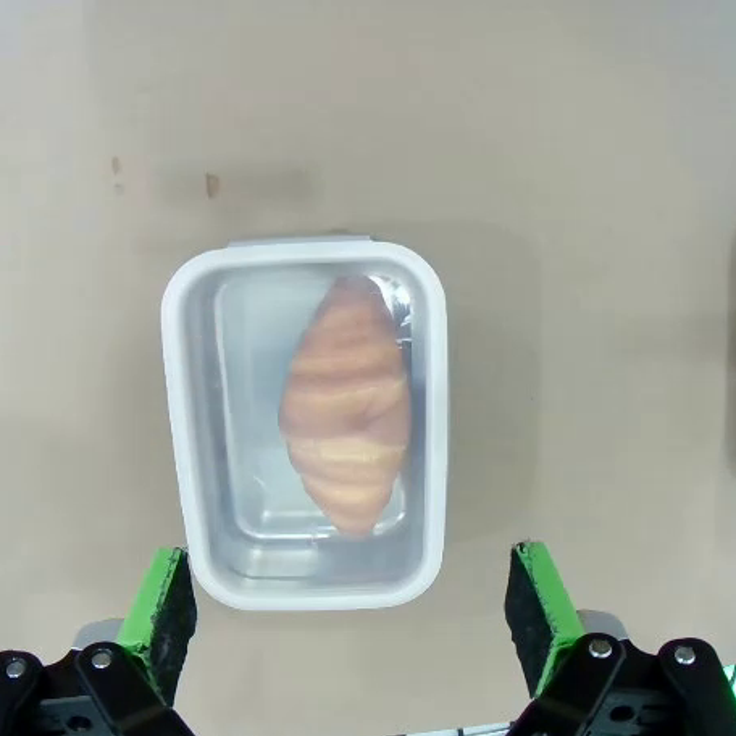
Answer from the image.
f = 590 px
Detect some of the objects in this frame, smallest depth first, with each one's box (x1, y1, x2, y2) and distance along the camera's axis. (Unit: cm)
1. brown croissant: [279, 278, 410, 534], 29.3 cm
2. clear plastic container: [161, 237, 449, 610], 32.3 cm

